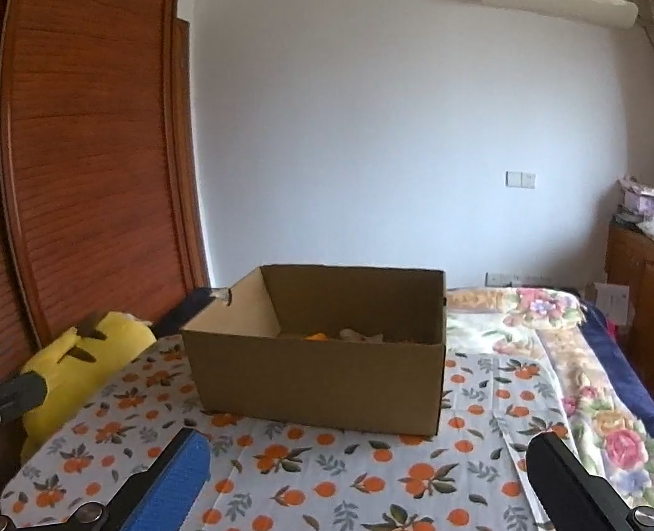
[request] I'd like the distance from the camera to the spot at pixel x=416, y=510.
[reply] It's about 29.3 centimetres away.
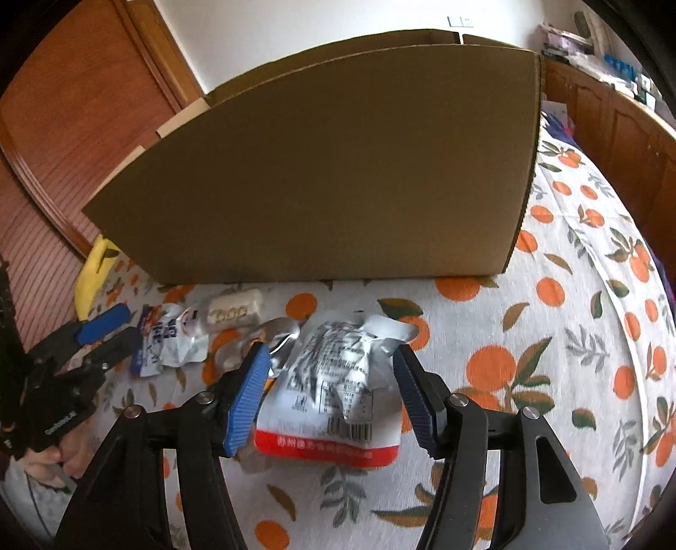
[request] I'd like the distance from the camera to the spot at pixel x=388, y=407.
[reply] It's about 9.8 centimetres away.
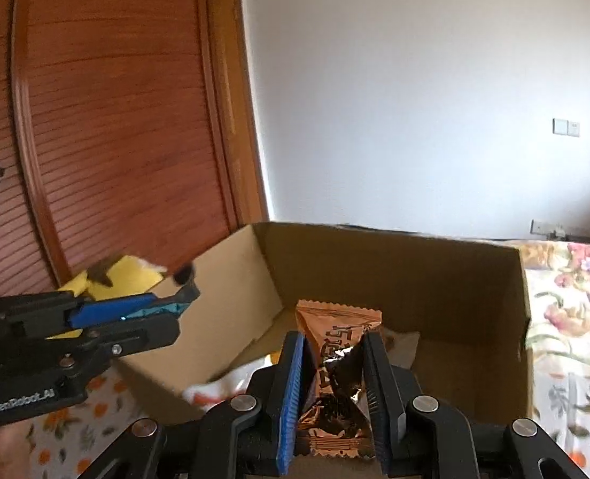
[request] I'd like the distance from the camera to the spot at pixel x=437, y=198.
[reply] It's about 180.7 centimetres away.
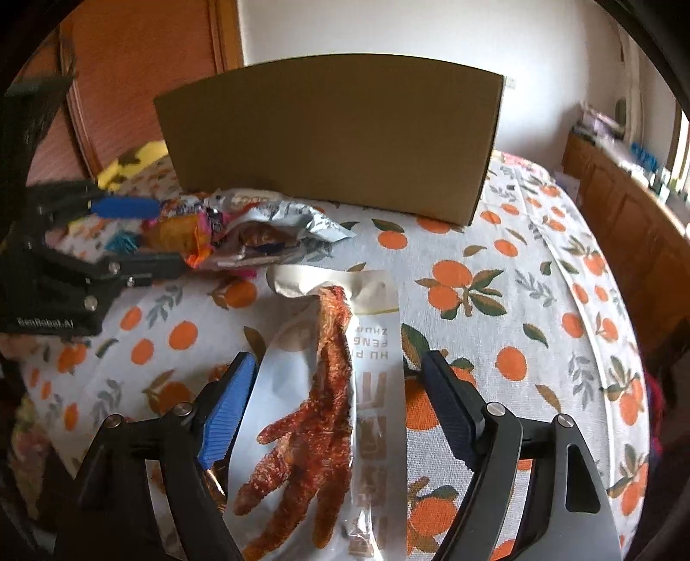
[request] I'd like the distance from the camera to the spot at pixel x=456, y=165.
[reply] It's about 15.5 centimetres away.
